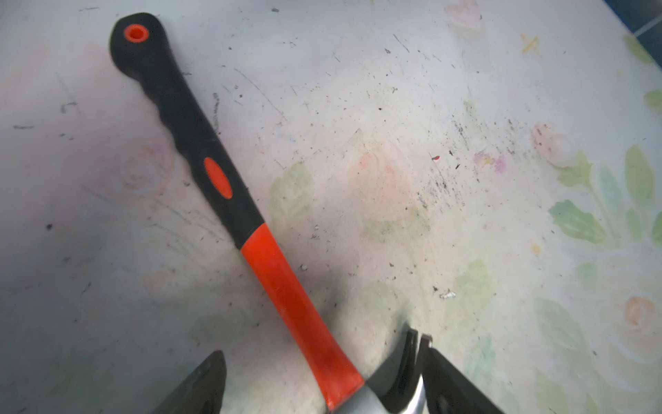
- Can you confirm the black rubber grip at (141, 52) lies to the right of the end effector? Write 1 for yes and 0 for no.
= 0
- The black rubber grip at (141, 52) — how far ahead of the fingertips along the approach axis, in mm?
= 96
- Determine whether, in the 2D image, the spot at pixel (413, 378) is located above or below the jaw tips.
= below
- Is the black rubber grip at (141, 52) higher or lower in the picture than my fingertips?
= higher
